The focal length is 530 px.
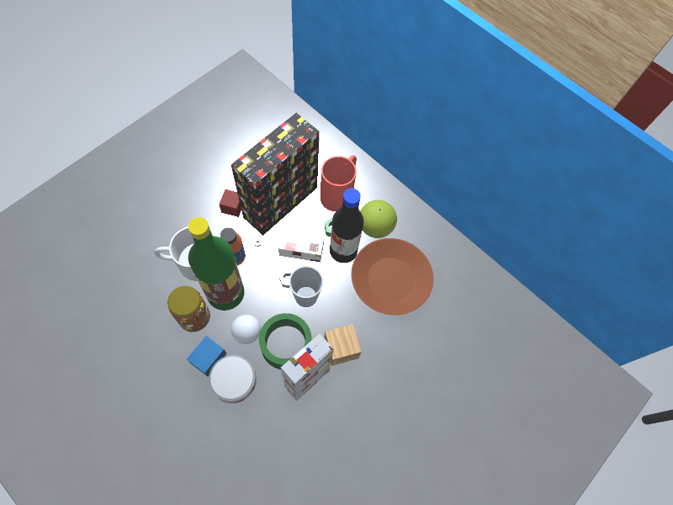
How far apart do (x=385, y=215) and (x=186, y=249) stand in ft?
1.383

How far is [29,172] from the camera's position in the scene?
1948 millimetres

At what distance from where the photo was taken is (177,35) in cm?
225.2

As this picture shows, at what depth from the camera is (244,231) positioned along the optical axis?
1140mm

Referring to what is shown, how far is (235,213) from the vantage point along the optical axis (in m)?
1.138

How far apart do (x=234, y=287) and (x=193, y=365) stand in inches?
6.64

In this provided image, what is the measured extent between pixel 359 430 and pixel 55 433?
1.806ft

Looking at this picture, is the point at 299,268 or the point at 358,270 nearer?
the point at 299,268

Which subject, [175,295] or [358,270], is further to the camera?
[358,270]

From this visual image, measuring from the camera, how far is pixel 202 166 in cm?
120.1

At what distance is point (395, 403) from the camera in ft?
3.315

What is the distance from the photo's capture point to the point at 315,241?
1.097m

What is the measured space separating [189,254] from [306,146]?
299mm

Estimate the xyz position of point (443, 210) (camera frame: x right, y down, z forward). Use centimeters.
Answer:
(30.5, -11.9, 151.4)

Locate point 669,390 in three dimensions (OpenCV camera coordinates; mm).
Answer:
(1091, 451, 1744)

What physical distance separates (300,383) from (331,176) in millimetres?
479

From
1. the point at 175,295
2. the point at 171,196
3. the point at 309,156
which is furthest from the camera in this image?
the point at 171,196

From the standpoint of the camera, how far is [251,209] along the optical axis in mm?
1060

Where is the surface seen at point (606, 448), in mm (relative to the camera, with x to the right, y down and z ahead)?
(507, 367, 997)

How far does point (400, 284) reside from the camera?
1106 mm

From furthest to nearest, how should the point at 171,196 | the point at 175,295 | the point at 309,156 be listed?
the point at 171,196, the point at 309,156, the point at 175,295

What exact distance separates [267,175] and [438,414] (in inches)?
21.64
